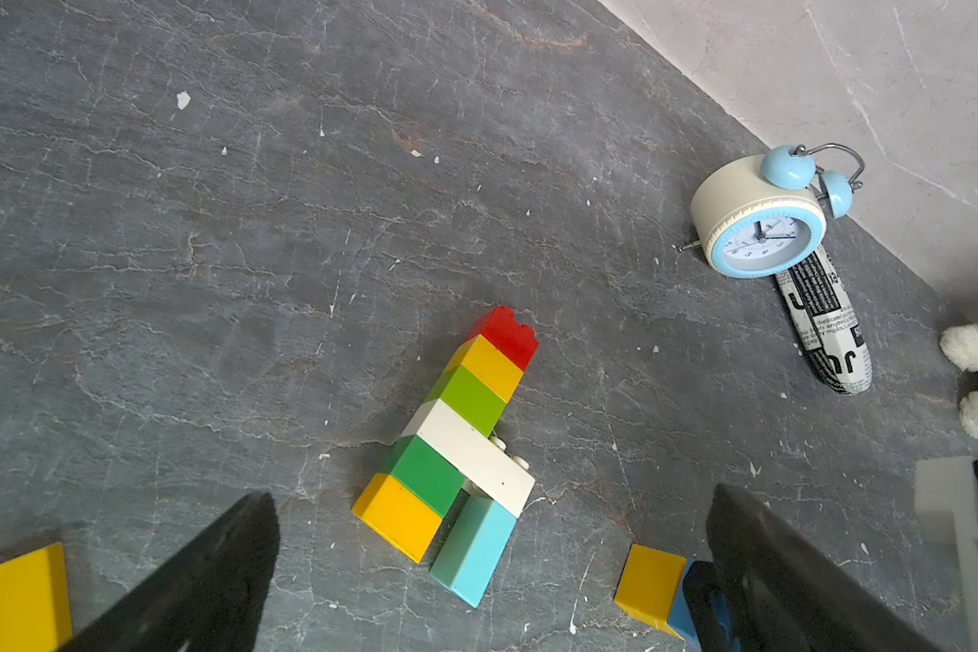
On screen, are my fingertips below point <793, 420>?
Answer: Yes.
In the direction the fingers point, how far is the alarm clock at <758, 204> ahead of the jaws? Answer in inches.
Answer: 9.5 in or so.
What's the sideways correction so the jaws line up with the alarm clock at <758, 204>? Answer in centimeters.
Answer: About 18.7 cm to the right.
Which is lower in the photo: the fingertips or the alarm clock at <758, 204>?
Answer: The fingertips are lower in the photo.
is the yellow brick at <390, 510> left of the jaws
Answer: Yes
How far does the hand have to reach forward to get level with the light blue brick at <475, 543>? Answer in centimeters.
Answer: Something like 6.9 cm.
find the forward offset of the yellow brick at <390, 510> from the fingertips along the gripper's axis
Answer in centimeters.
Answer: Around 6.9 cm forward.
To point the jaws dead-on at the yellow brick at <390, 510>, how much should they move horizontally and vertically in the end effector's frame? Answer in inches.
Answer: It's 1.8 in to the left and 3.5 in down.
